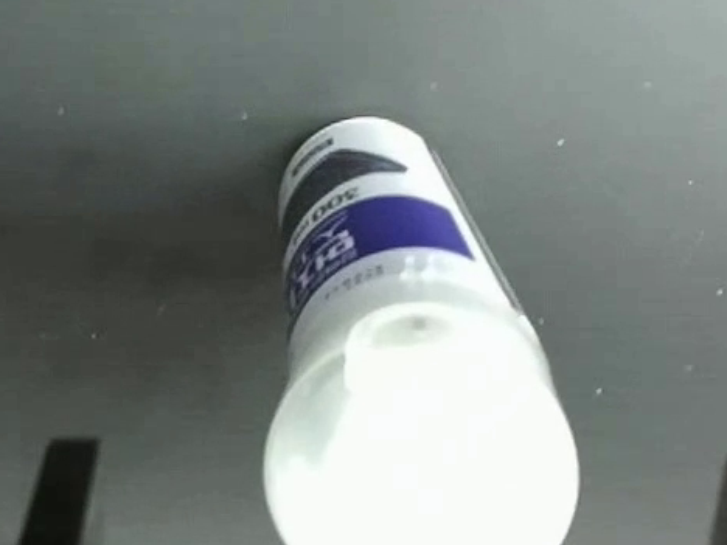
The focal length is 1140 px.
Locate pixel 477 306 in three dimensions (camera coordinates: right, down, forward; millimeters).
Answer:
(24, 8, 254)

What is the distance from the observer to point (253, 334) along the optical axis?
17.37 inches

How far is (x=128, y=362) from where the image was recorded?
44.1cm

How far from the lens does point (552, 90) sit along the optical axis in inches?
16.50

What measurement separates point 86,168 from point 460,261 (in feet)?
0.61

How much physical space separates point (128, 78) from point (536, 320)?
0.18m

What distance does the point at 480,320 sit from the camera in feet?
0.81

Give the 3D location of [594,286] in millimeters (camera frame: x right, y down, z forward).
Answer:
(85, 6, 447)

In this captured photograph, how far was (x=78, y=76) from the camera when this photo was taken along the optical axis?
1.313 feet

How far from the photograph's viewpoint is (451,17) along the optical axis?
16.00 inches

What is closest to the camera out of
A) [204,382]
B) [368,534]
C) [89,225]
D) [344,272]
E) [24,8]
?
[368,534]

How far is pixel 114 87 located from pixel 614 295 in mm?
202

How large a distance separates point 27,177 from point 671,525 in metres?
0.30

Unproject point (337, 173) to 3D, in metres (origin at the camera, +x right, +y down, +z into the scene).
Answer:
(-0.009, -0.030, 0.354)

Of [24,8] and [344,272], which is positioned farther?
[24,8]

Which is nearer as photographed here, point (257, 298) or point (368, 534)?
point (368, 534)

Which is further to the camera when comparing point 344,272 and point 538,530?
point 344,272

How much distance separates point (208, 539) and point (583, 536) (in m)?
0.16

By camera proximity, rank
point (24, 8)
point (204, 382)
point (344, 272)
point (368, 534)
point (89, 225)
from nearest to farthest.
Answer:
1. point (368, 534)
2. point (344, 272)
3. point (24, 8)
4. point (89, 225)
5. point (204, 382)

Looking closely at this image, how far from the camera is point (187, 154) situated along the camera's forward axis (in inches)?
16.28

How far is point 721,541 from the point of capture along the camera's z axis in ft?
0.55

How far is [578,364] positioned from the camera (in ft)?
1.50

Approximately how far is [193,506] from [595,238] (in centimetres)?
19.2
